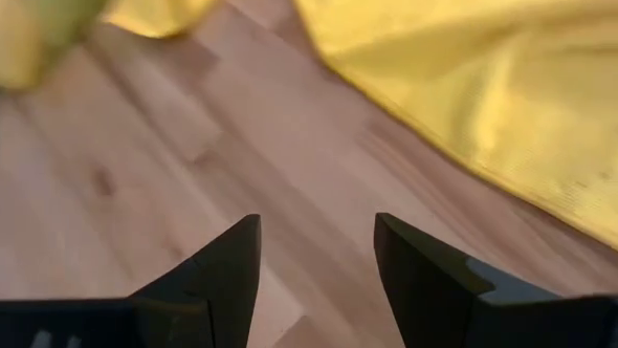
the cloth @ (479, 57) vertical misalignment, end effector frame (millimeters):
up 48
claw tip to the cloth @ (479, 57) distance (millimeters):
177
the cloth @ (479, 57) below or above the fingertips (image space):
above
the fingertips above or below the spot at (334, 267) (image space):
above
